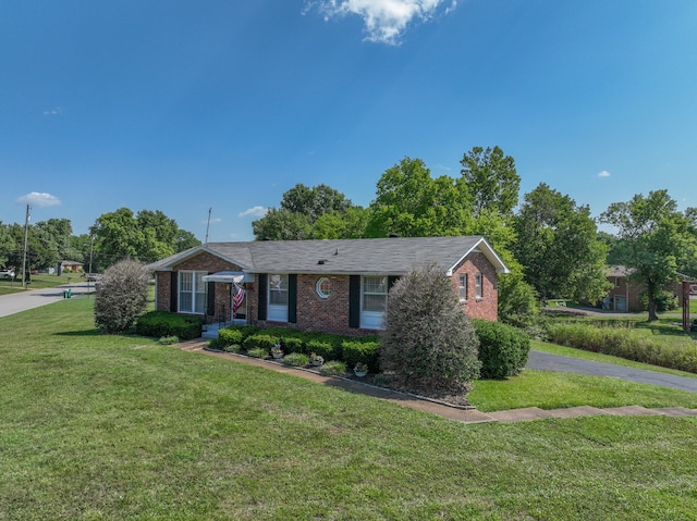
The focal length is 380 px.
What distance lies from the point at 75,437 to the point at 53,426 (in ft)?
2.61

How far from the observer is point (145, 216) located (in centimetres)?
6344

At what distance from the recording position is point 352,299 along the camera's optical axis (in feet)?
45.2

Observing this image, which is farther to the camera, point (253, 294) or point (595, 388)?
point (253, 294)

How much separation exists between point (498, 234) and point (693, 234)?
2494cm

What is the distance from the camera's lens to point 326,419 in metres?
6.96

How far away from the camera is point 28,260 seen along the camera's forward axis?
57500mm

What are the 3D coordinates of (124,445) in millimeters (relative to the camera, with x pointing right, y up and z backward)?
(-3346, -2768, -5738)

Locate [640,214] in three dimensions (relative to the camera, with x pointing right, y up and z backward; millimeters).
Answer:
(30265, 4734, -39719)

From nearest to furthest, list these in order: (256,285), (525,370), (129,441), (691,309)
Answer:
1. (129,441)
2. (525,370)
3. (256,285)
4. (691,309)

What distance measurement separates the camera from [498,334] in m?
10.6

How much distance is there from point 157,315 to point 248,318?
14.3ft

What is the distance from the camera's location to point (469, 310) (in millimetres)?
15297

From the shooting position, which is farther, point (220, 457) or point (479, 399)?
point (479, 399)

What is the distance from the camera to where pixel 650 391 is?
10258 mm

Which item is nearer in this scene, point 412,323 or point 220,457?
point 220,457

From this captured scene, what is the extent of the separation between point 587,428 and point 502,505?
3.56m

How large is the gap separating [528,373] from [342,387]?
6.07 metres

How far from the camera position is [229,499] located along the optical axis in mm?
4387

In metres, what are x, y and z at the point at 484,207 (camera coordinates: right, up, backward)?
(12.85, 5.06, -36.38)

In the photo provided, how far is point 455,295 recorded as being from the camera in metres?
9.66

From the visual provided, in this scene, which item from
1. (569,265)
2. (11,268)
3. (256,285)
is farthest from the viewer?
(11,268)

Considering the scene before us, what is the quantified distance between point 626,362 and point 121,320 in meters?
22.2
